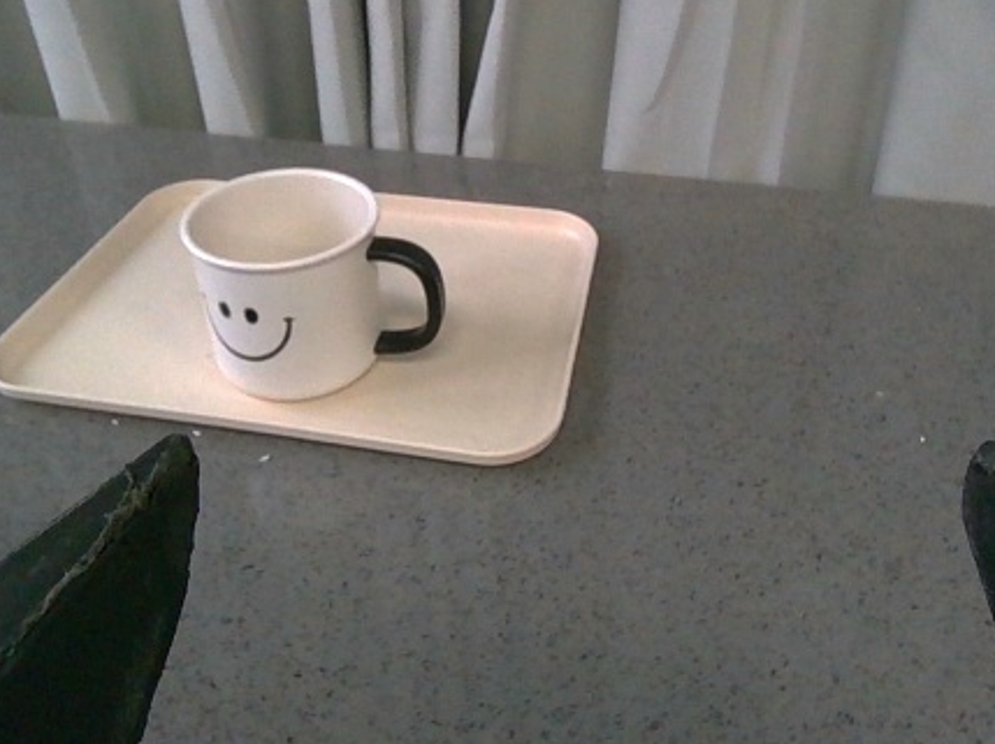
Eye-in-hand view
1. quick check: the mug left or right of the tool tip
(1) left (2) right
(1)
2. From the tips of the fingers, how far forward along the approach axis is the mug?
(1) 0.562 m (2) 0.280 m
(2)
